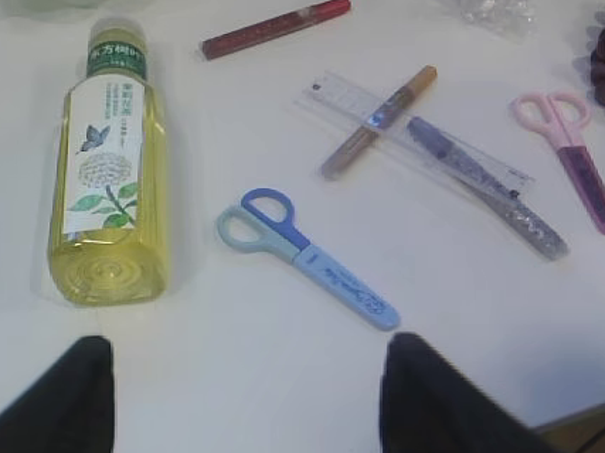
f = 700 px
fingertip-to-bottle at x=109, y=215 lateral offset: left 7 cm
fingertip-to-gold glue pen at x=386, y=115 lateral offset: right 10 cm
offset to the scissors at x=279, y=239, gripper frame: right 2 cm; down 10 cm; forward 28 cm
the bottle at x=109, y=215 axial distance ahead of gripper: 23 cm
